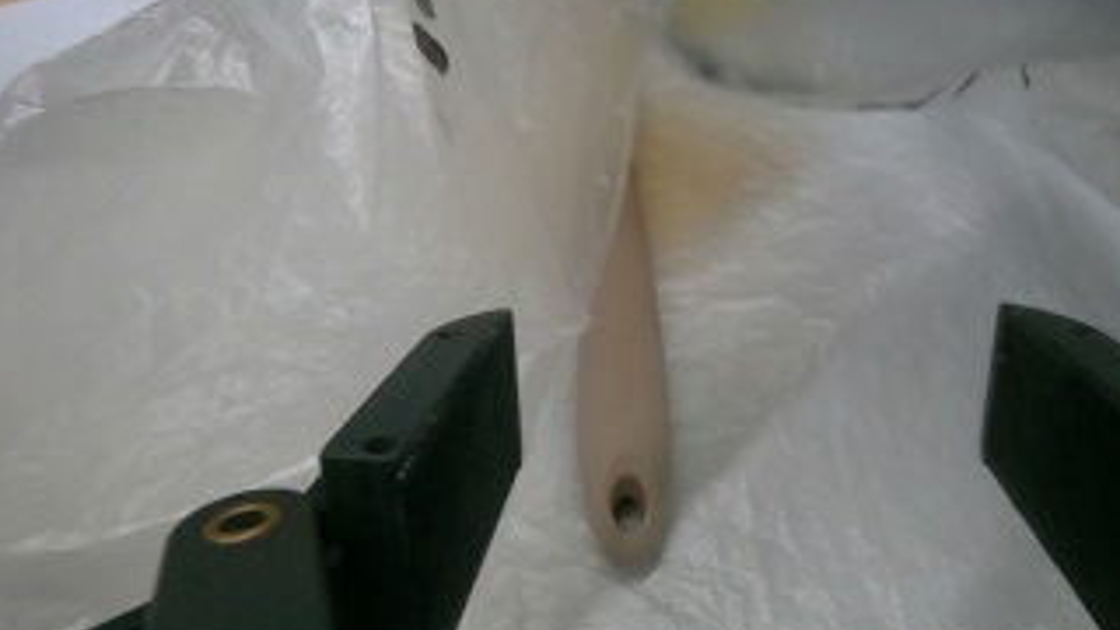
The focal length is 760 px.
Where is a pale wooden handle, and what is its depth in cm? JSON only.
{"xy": [621, 362], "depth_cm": 19.4}
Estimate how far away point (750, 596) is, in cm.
16.8
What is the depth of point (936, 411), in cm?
20.5
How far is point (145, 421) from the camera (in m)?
0.183
